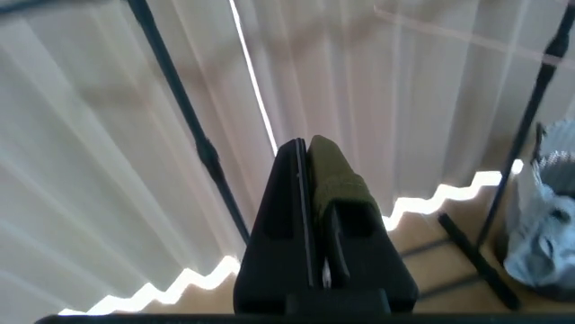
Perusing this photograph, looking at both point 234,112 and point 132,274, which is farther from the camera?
point 132,274

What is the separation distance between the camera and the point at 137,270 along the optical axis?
1.058 metres

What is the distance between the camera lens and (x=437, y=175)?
3.669 ft

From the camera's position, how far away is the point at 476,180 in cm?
119.9

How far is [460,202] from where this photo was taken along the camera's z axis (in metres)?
1.256

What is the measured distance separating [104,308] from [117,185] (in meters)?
0.686

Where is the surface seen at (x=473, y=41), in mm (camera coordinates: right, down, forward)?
(518, -326, 791)

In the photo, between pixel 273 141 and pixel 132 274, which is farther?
pixel 132 274

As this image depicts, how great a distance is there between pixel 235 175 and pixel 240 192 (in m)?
0.075

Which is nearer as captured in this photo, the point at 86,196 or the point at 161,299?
the point at 86,196

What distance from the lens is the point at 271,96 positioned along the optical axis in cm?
75.7

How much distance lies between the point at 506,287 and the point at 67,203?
1410 mm

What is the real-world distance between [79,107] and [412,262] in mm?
1192

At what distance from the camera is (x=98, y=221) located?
87.9 centimetres

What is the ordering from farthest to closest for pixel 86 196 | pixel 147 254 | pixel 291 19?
1. pixel 147 254
2. pixel 86 196
3. pixel 291 19

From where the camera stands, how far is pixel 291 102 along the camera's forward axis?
0.782 meters

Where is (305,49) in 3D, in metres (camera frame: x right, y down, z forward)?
(0.053, -0.267, 0.702)

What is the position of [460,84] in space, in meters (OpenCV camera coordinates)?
(0.532, -0.232, 0.872)

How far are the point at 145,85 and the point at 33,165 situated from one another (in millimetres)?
367

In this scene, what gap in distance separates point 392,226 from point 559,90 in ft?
2.467

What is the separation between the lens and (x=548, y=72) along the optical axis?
27.55 inches

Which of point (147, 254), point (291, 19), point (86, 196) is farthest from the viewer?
point (147, 254)

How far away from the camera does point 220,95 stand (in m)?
0.726
